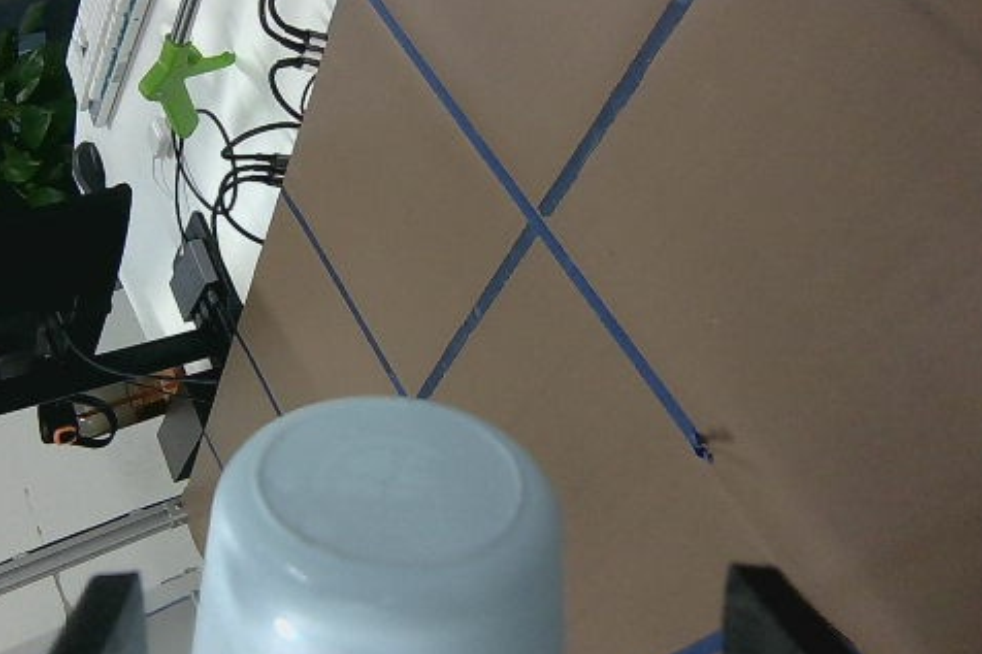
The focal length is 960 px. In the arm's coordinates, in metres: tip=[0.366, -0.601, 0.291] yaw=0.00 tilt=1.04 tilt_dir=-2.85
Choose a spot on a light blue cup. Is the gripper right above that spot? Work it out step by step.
Light blue cup: pixel (382, 586)
Going straight down, the gripper lands at: (427, 590)
Gap right in the image ≈ 0.011 m (measured parallel to the ground, though from here the point appears left of the landing spot)
Gap up in the image ≈ 0.015 m
Image right, in the arm's axes = (cos(yaw), sin(yaw)) = (cos(0.00), sin(0.00)) = (1.000, 0.000)
Image up, in the arm's axes = (-sin(yaw), cos(yaw)) = (0.000, 1.000)
Move = gap right × image right + gap up × image up = 0.011 × (1.000, 0.000) + 0.015 × (0.000, 1.000) = (0.011, 0.015) m
Target = tip + move = (0.366, -0.601) + (0.011, 0.015) = (0.377, -0.586) m
Distance to move = √(0.011² + 0.015²) = 0.019 m
Lined up (within 0.02 m)? 0.019 < 0.02, so yes
